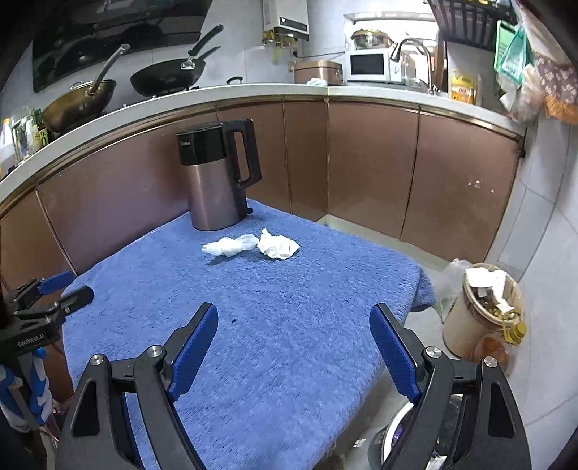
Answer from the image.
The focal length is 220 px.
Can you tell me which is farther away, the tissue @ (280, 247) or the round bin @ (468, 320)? I'd go with the round bin.
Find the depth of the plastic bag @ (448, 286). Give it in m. Looks like 0.705 meters.
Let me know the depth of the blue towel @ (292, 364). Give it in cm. 23.7 centimeters from the camera.
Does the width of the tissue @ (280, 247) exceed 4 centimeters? Yep
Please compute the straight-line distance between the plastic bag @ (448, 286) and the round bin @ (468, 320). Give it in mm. About 218 millimeters, straight-line.
